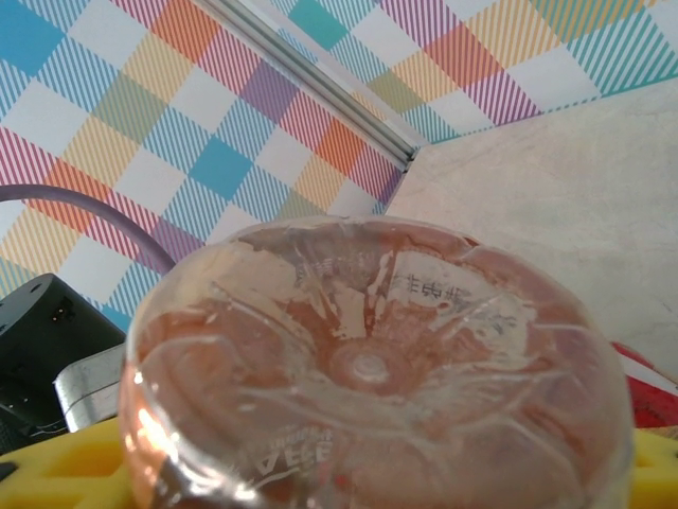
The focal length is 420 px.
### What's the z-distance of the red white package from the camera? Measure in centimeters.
roughly 24.3 cm

